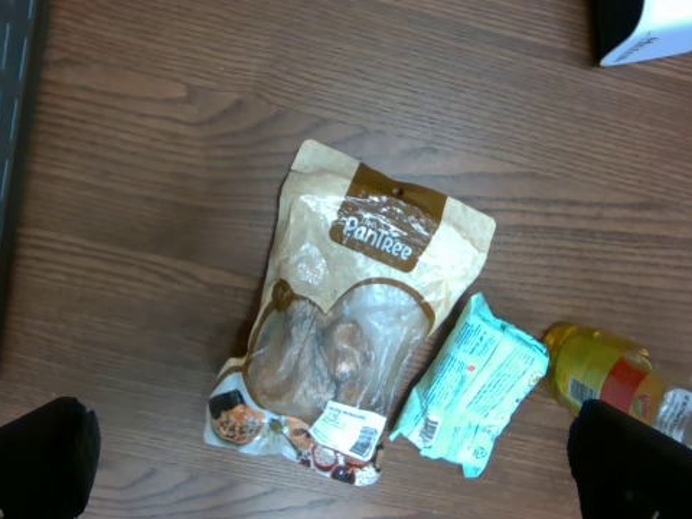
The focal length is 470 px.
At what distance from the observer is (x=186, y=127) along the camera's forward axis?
12.93 inches

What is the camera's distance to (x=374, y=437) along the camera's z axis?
0.333 meters

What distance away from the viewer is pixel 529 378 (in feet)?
1.132

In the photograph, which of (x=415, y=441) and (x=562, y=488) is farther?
(x=562, y=488)

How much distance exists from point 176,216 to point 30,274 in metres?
0.114

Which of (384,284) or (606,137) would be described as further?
(606,137)

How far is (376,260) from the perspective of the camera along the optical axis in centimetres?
34.0

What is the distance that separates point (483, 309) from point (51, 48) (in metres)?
0.358

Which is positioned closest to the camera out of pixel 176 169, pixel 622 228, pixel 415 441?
pixel 176 169

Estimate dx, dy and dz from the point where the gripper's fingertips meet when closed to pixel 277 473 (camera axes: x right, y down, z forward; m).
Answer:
(-0.047, 0.134, 0.269)

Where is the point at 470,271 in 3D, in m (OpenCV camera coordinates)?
(0.091, 0.009, 0.350)

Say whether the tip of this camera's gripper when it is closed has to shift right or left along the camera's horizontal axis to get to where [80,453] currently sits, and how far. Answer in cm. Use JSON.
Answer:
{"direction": "left", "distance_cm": 4.5}

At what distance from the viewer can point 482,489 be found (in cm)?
38.7

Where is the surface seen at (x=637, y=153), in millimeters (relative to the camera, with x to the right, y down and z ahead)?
(225, -82, 373)

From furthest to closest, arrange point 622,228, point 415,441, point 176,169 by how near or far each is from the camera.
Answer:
1. point 622,228
2. point 415,441
3. point 176,169

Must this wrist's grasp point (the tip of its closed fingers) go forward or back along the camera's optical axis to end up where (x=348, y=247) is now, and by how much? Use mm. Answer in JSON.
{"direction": "forward", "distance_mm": 238}

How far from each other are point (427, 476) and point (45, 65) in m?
0.420

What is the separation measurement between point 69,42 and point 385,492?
0.411m

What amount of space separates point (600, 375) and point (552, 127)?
0.183 meters

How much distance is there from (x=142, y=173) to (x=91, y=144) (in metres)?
0.040

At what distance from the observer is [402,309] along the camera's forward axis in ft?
1.124

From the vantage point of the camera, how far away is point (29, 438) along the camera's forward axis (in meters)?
0.073

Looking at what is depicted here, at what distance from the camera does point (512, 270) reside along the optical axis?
1.217ft

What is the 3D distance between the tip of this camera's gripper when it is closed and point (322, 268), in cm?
23.3

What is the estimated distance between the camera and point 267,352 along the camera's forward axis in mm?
317

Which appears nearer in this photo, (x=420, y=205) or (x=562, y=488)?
(x=420, y=205)

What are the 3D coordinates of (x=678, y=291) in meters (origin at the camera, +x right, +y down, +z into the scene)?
(0.266, 0.026, 0.390)
